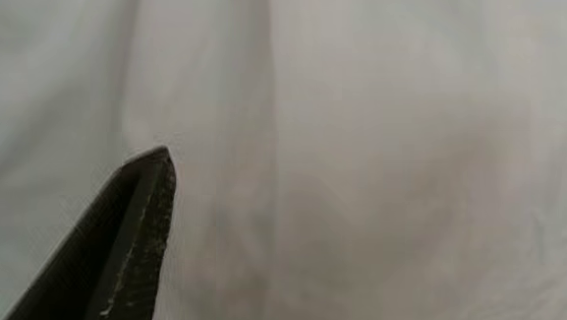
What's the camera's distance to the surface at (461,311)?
Approx. 19.4 centimeters
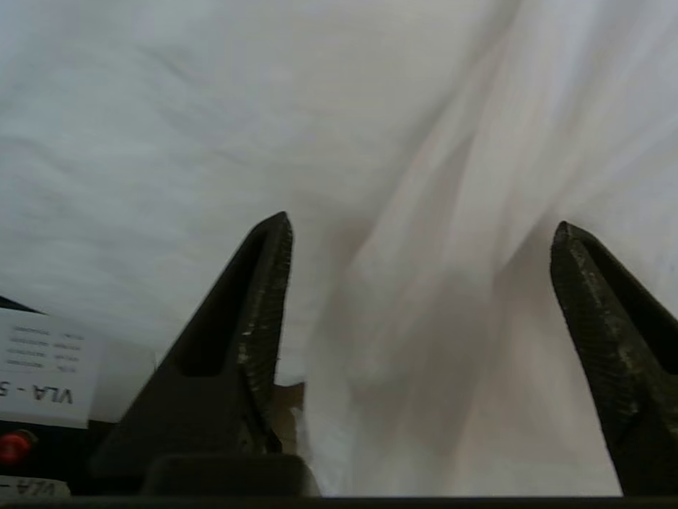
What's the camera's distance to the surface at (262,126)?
Approx. 13.7 centimeters
